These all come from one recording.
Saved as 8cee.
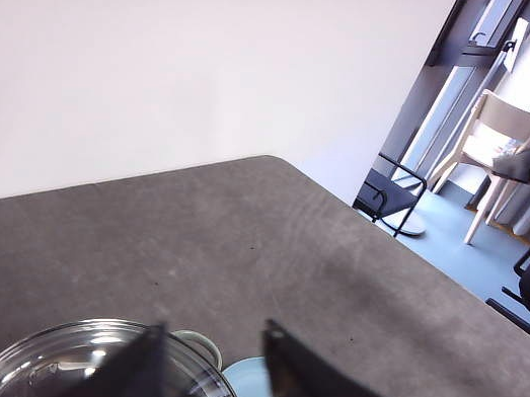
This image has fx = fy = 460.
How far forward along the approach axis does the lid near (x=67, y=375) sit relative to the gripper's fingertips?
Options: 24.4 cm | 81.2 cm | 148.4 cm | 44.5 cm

24.4 cm

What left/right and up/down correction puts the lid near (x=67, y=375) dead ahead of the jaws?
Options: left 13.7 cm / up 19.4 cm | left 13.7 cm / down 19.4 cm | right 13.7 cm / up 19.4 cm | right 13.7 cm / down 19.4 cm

left 13.7 cm / down 19.4 cm

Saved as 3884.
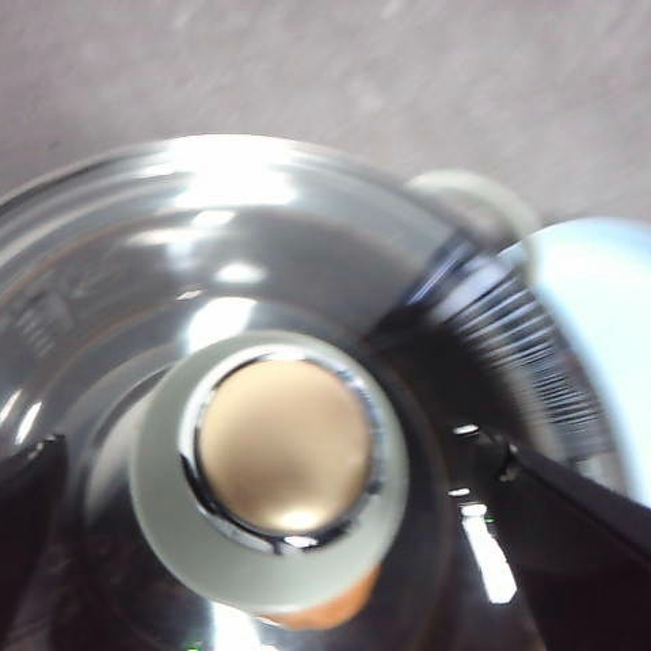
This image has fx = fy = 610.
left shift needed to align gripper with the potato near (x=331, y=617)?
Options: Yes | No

No

